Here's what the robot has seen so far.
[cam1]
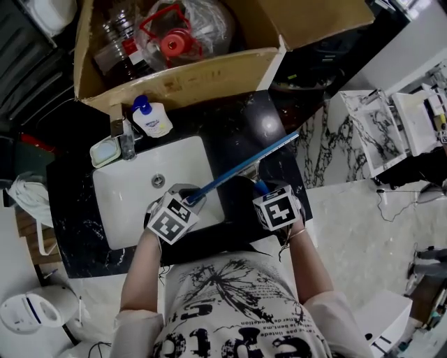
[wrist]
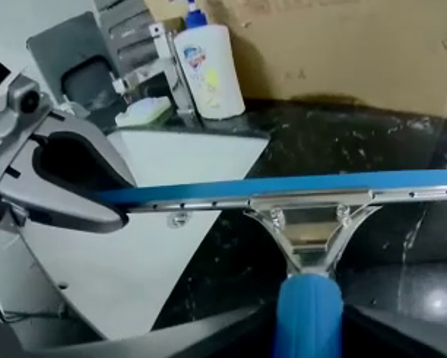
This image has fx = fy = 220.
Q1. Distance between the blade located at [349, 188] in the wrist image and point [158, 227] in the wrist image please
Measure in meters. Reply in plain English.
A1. Approximately 0.207 m.

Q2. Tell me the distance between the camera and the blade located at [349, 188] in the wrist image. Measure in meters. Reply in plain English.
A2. It's 0.110 m away.

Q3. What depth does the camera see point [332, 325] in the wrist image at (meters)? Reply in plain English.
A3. Estimated at 0.069 m.

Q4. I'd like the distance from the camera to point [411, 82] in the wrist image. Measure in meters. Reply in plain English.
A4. 0.219 m.

